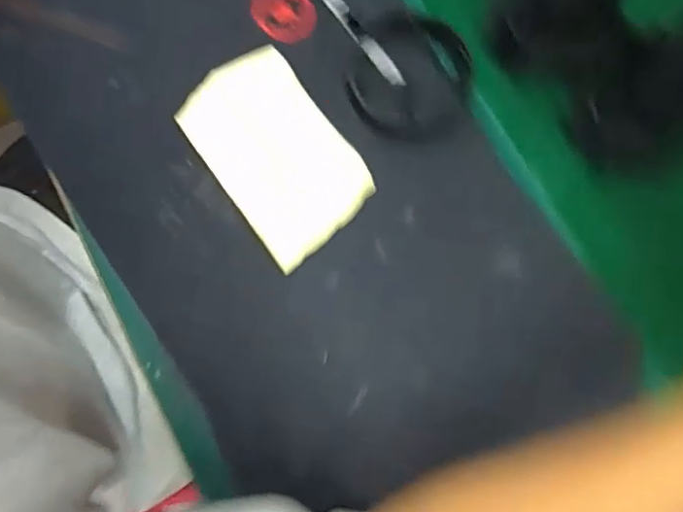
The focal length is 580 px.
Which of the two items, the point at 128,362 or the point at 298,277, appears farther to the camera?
the point at 128,362

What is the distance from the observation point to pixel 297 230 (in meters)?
0.454

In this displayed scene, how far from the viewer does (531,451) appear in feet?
1.030

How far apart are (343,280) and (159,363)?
155 millimetres

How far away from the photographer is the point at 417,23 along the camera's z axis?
0.485m

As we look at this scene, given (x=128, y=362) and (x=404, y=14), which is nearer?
(x=404, y=14)

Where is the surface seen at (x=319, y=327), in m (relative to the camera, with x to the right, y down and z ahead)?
(-0.018, 0.055, 0.447)

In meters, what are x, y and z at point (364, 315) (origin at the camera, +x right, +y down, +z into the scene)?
(0.017, 0.045, 0.447)

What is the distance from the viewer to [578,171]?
553 mm

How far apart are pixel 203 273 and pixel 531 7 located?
0.345 m

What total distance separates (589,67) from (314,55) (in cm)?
22.2

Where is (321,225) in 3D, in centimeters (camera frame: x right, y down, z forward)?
(-1.7, -2.4, 45.6)

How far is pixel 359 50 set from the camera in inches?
19.31

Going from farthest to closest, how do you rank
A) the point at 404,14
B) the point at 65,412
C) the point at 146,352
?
the point at 404,14 > the point at 146,352 > the point at 65,412

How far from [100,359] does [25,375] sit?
18.7 cm

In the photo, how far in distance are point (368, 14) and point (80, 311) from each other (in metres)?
0.387

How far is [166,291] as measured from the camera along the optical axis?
445 mm

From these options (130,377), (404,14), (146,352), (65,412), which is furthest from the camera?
(130,377)

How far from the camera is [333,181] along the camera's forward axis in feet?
1.519

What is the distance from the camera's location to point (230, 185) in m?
0.459

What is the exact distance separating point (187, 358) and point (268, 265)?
0.095m

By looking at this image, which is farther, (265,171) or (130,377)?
(130,377)

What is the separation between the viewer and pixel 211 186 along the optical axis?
45.9cm
